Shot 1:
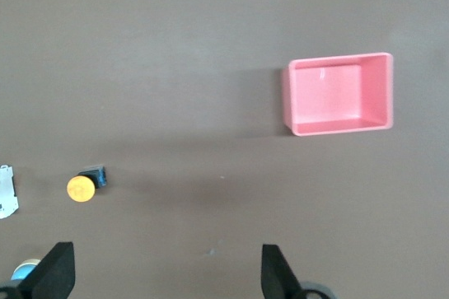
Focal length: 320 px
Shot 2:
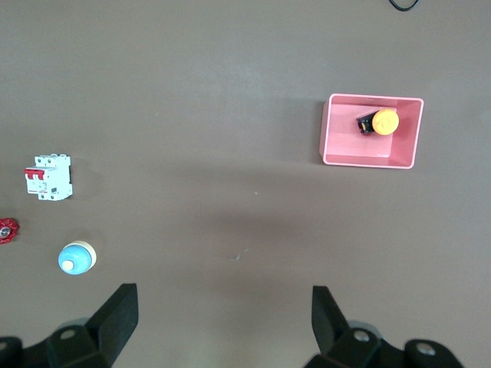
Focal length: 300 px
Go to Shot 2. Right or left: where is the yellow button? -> right
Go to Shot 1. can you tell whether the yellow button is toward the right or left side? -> left
